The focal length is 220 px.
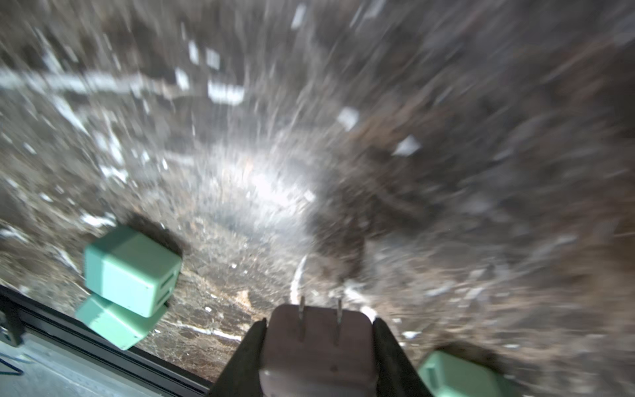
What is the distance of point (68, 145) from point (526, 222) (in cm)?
25.1

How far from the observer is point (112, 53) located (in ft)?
0.353

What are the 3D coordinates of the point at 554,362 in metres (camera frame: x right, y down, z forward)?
(0.138, 0.086, 0.127)

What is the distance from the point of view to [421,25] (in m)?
0.081

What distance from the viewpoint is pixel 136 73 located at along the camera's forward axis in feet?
0.359

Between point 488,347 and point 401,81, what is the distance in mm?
150

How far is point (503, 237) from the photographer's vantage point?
106mm

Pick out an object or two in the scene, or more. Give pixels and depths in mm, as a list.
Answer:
- pinkish beige plug (317, 357): 78 mm

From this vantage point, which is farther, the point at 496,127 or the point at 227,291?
the point at 227,291

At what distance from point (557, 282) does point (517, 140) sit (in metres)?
0.073

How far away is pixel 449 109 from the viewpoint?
9.0cm

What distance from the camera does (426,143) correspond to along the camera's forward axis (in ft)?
0.317

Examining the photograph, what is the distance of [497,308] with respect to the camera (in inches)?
4.77

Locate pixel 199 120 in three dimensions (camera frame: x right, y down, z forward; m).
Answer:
(-0.058, -0.038, 0.113)

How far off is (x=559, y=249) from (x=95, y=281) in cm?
25.3

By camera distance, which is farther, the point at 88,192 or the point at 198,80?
the point at 88,192

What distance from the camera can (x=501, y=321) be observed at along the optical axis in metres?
0.124

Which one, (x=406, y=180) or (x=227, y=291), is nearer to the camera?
(x=406, y=180)
